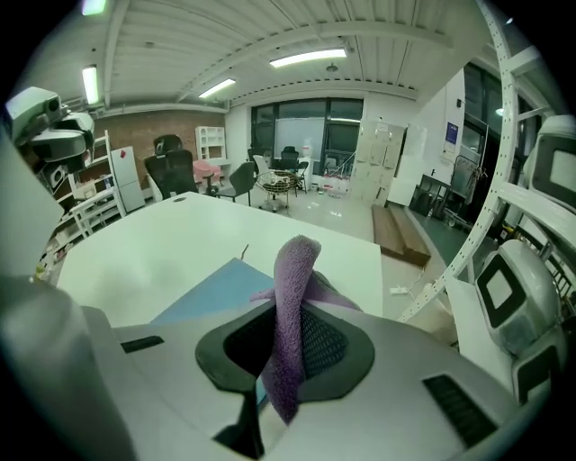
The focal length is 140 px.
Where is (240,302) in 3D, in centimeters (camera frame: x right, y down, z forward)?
(-5.7, 8.4, 14.6)

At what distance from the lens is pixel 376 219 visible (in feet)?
6.979

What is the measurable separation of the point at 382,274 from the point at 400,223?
3.893 feet

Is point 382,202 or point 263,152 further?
point 263,152

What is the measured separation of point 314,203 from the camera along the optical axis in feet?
9.113

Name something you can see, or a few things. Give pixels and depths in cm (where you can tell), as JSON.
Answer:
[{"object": "cloth", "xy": [297, 271]}, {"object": "notebook", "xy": [211, 289], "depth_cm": 15.8}]

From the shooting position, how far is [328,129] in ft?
10.102

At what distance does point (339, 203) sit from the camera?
2.899 meters

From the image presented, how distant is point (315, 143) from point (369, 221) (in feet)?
8.820

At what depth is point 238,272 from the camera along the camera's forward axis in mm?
187

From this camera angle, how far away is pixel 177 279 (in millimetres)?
171

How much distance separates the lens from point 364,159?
2.528 meters

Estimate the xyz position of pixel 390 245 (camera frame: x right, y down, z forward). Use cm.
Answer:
(129.0, 17.5, 148.1)

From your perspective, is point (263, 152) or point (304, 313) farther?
point (263, 152)

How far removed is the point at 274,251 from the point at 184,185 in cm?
136.4

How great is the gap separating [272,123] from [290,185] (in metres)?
3.425

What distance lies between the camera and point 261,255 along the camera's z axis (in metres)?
0.235

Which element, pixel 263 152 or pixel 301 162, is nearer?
pixel 301 162
